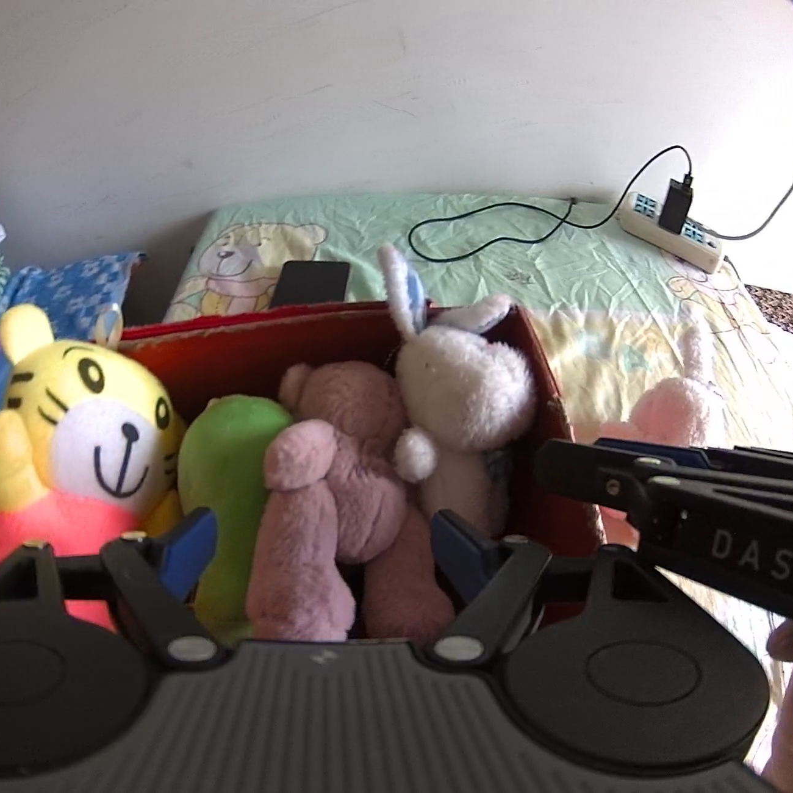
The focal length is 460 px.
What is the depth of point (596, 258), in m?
0.468
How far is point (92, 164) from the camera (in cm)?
52.8
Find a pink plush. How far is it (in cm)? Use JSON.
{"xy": [335, 505], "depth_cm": 19.5}
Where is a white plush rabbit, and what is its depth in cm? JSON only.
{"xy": [467, 389], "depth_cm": 19.5}
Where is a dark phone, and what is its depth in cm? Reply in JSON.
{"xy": [305, 282], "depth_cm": 44.9}
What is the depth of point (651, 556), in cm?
8.3
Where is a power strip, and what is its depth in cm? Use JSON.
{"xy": [695, 246], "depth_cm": 43.8}
